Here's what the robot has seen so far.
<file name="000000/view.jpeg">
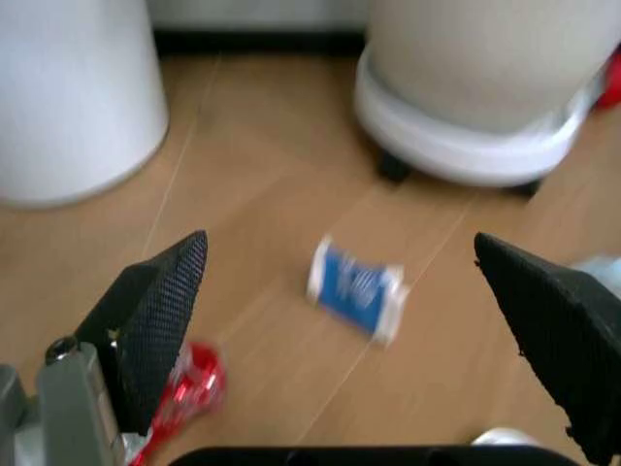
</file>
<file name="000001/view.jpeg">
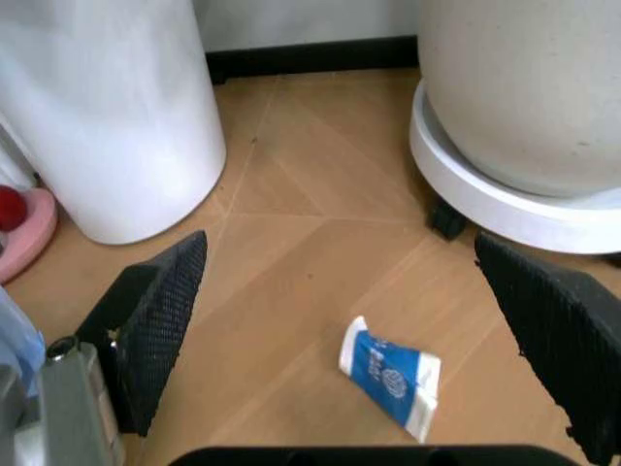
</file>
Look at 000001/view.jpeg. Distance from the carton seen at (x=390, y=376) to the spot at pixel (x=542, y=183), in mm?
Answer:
269 millimetres
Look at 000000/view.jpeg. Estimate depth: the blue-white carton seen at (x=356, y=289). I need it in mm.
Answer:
395 millimetres
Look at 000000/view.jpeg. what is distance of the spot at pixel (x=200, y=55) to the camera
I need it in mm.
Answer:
892 millimetres
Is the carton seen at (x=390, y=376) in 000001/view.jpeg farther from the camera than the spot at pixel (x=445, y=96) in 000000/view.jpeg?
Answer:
nope
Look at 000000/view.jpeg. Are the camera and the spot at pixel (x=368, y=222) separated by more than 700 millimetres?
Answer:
nope
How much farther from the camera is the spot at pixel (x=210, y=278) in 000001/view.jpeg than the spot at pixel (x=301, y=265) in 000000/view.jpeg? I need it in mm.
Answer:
85 millimetres
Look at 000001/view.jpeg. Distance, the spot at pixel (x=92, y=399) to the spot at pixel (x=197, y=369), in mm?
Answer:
444 millimetres
